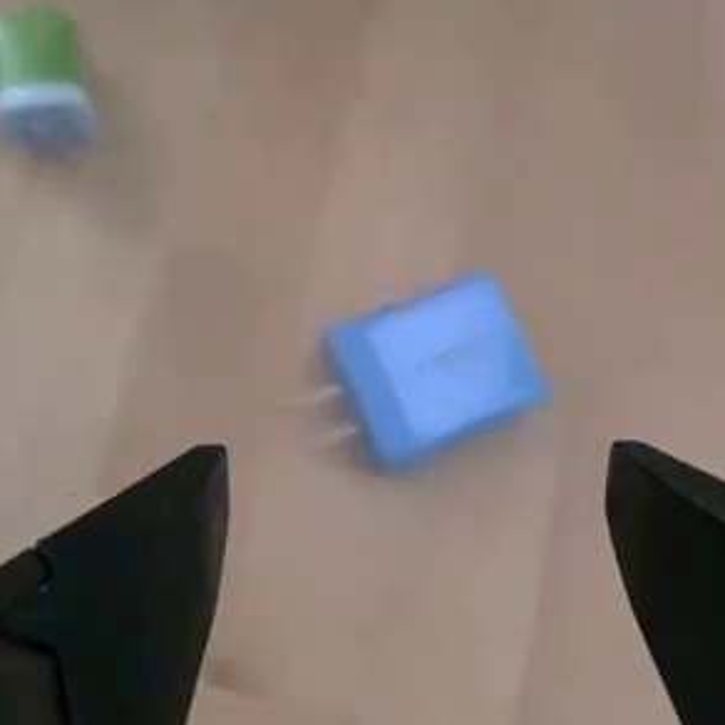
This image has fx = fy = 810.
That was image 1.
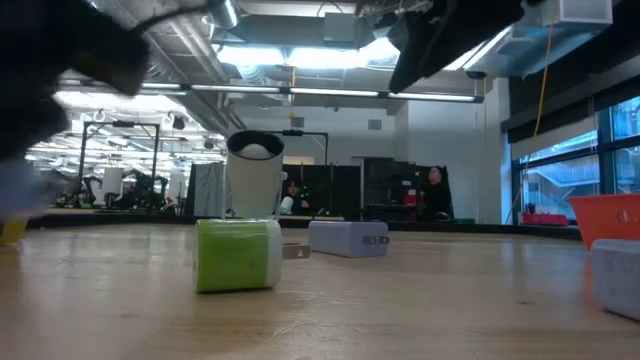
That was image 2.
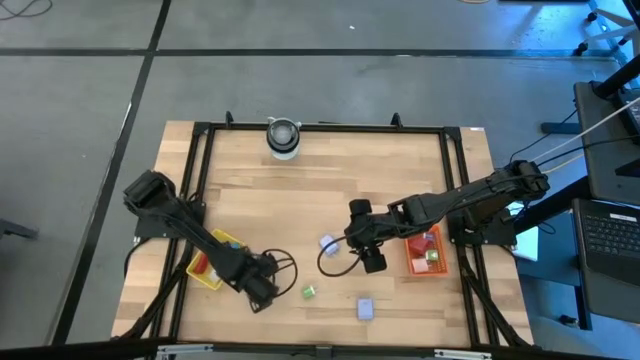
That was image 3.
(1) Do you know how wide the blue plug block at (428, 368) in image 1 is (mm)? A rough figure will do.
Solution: My estimate is 58 mm.
